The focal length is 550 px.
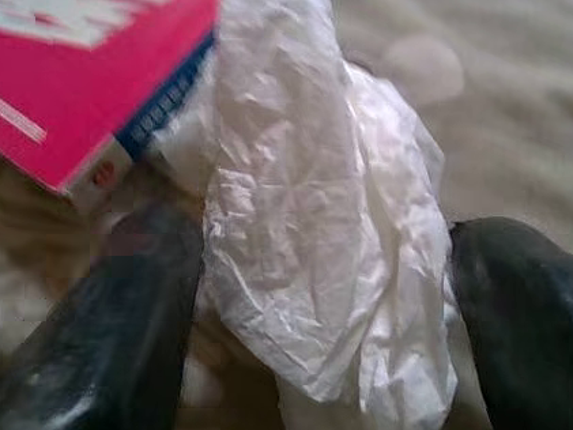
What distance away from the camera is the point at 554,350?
6.5 cm

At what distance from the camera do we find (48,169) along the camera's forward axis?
0.120m

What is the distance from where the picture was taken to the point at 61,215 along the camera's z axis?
131mm

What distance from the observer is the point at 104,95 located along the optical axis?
0.126m

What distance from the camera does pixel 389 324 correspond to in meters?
0.092

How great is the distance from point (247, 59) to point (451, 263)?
5.4 cm

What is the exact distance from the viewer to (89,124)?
0.405 feet

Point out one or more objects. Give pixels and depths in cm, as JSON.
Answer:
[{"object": "crumpled white plastic wrapper", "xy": [321, 253], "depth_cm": 9.5}]

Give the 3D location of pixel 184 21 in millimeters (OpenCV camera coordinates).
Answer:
(-25, -47, 134)

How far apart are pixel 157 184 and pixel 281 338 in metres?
0.057

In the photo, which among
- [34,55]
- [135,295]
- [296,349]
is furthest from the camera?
[34,55]

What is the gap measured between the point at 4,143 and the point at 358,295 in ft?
0.281

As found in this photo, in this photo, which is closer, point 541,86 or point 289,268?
point 289,268

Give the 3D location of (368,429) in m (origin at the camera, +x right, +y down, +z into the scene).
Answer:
(0.013, 0.035, 0.090)

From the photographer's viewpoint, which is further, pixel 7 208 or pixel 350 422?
pixel 7 208

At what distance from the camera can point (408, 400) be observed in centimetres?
8.8

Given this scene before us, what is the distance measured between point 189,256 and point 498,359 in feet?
0.169

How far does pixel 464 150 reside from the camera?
136 millimetres
